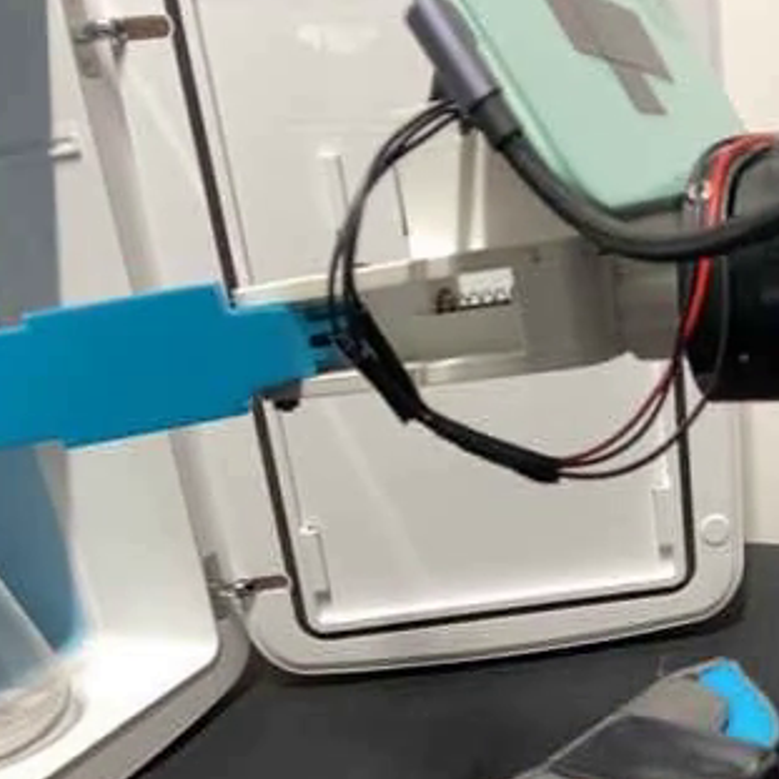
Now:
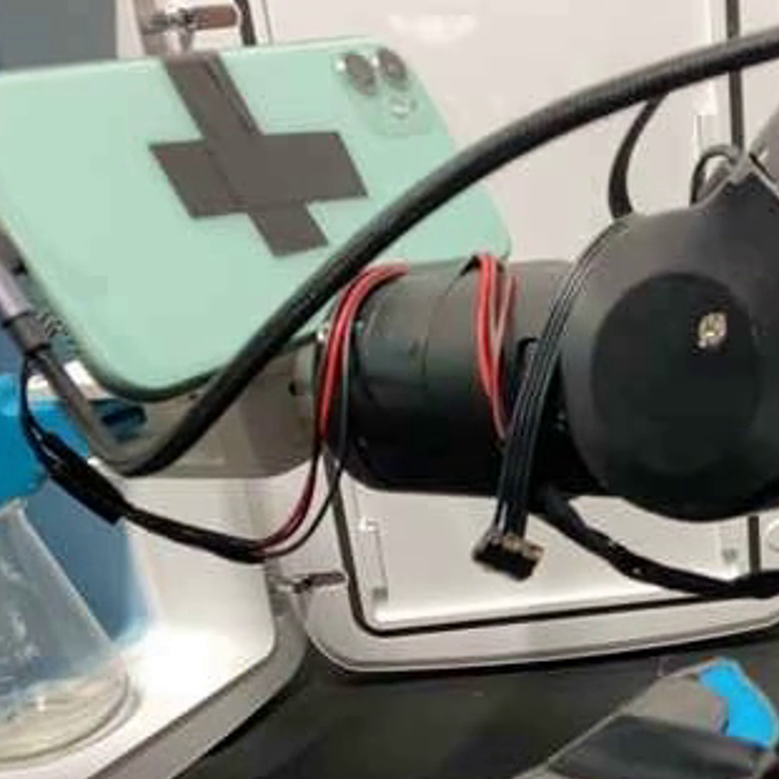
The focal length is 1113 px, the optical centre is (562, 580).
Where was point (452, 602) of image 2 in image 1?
[394, 603]
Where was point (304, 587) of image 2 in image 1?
[246, 592]
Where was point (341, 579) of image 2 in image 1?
[284, 583]
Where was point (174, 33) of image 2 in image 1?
[105, 44]
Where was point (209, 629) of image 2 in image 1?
[151, 637]
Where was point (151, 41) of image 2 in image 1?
[82, 51]
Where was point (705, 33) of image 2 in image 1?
hidden
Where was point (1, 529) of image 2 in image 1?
out of view
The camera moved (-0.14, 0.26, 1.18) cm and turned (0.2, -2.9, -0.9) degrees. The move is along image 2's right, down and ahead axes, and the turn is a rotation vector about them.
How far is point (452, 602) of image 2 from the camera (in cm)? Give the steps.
Match in image 1: (394, 603)
Lens distortion: small
With the camera's turn undone = (394, 603) rotated by (-0.2, 2.9, 0.9) degrees = (451, 605)
Disparity in y = 605 - 602 = 3 px, too small to triangulate
Depth by eye ≈ 58.4 cm
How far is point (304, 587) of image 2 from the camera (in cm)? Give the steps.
Match in image 1: (246, 592)
Lens distortion: small
With the camera's turn undone = (246, 592) rotated by (-0.2, 2.9, 0.9) degrees = (306, 591)
Disparity in y = 591 - 587 = 4 px, too small to triangulate
Depth by eye ≈ 58.5 cm
